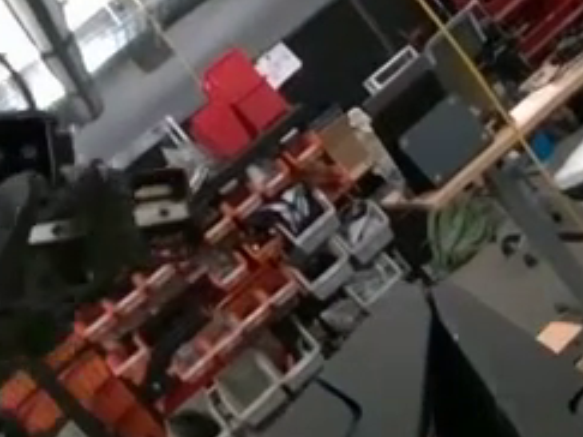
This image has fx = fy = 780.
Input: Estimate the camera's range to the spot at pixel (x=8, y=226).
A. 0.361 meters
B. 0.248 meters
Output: A. 0.361 meters
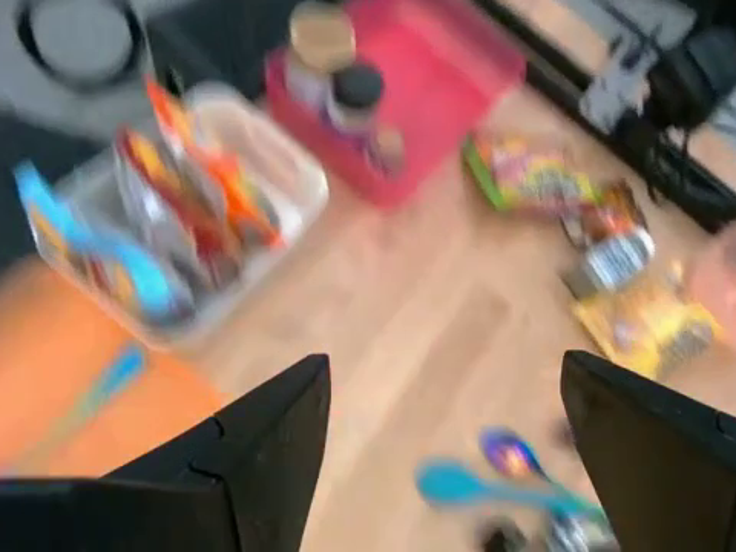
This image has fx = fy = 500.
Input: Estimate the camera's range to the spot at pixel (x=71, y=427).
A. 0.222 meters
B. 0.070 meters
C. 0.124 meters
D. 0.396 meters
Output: D. 0.396 meters
